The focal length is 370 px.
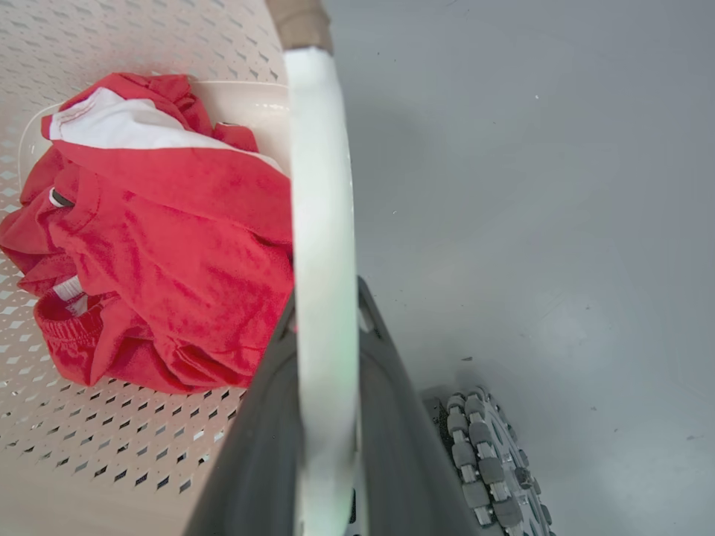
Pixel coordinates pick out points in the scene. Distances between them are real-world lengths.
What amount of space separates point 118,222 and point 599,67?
0.316 metres

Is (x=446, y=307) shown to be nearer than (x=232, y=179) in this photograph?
No

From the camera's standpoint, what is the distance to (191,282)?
0.207 m

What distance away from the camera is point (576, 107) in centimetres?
23.7

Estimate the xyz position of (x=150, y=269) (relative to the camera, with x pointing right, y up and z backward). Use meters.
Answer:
(-0.129, -0.001, -0.216)

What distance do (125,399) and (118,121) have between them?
18.4cm

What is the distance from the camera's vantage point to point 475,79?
0.796ft

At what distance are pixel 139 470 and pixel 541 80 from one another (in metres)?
0.334

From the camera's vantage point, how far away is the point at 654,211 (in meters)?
0.247

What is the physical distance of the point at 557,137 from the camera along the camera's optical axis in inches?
9.55

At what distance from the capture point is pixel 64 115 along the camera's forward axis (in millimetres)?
203

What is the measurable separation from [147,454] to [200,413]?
0.039 metres

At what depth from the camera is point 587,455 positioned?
28.4 cm

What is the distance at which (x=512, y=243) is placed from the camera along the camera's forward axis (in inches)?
10.26

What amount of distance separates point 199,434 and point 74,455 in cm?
7.2

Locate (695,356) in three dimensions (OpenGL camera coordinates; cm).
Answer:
(22.6, -5.9, -25.8)

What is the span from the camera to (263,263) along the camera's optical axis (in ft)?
0.674

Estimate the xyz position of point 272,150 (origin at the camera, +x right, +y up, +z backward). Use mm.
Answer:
(-61, 84, -255)

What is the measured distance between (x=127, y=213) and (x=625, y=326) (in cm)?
33.5
